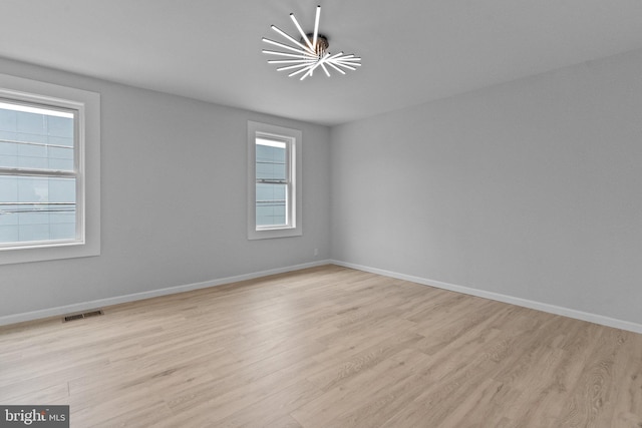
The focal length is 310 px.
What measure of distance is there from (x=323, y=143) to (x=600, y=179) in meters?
3.97

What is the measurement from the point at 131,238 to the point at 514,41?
4518mm

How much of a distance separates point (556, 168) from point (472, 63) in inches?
56.9

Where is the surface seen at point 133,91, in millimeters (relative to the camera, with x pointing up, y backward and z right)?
(1476, -3699, -2257)

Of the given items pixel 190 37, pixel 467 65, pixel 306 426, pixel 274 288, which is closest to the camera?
pixel 306 426

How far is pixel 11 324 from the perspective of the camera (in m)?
3.00

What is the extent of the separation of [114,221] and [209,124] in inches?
68.4

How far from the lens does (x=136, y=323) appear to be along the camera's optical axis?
303 cm

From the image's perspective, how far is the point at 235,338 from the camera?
2.69 meters

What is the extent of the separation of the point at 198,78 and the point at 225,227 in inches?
79.1

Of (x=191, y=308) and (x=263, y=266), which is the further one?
(x=263, y=266)

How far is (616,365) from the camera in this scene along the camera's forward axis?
7.42 ft

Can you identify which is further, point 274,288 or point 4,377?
point 274,288

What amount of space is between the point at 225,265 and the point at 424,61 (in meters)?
3.65

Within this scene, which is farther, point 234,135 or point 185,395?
point 234,135

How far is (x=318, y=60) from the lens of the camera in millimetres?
2775

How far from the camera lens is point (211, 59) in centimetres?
305

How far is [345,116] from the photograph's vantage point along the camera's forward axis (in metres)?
5.13

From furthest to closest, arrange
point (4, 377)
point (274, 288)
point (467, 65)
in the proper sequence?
point (274, 288) > point (467, 65) > point (4, 377)

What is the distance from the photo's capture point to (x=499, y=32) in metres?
2.58

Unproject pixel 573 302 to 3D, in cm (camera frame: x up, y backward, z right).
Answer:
(-93, -322, 265)

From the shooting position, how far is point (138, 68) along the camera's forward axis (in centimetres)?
322

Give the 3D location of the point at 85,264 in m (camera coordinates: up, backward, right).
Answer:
(-0.56, -3.42, -2.62)
